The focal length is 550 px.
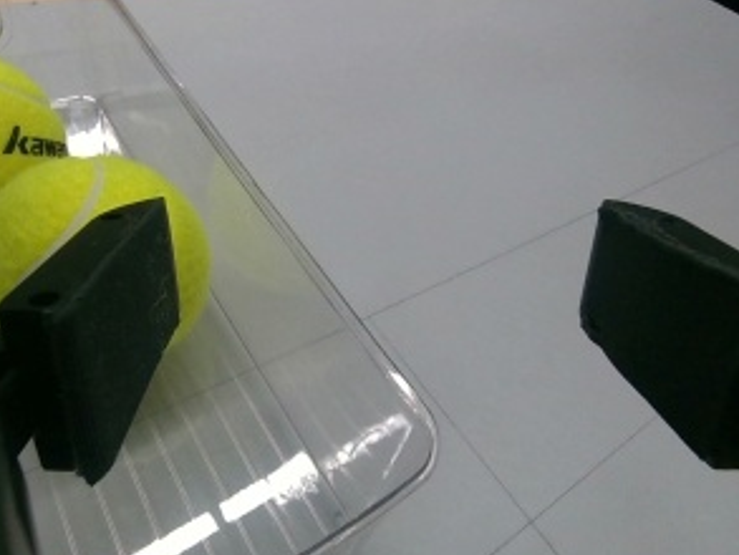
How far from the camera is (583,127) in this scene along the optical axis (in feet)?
1.15

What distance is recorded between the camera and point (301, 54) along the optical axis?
1.139 feet

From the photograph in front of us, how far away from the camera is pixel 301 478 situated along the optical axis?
170 mm

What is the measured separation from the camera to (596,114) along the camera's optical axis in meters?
0.36

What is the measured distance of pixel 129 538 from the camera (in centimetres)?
15.0

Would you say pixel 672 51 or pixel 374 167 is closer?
pixel 374 167

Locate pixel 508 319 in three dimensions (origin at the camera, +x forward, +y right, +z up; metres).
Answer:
(0.232, 0.058, -0.017)

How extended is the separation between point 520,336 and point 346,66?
0.21 meters

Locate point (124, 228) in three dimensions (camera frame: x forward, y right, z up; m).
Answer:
(0.089, -0.041, 0.008)

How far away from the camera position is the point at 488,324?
228mm

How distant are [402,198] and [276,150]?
2.71 inches

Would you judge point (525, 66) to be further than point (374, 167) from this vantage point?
Yes

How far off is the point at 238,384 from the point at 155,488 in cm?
4.2

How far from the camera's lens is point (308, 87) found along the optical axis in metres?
0.32

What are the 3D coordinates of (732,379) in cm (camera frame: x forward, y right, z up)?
(7.6, 4.9, -1.4)

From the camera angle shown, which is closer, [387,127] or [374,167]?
[374,167]

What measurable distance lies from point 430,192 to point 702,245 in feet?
0.65

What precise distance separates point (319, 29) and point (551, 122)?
0.17 meters

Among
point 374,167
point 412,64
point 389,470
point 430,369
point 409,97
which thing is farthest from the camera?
point 412,64

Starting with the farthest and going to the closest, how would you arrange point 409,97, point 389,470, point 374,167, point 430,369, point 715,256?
point 409,97
point 374,167
point 430,369
point 389,470
point 715,256

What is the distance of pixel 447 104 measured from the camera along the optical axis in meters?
0.34

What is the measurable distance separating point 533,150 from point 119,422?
29.2cm

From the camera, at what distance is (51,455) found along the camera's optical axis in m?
0.07
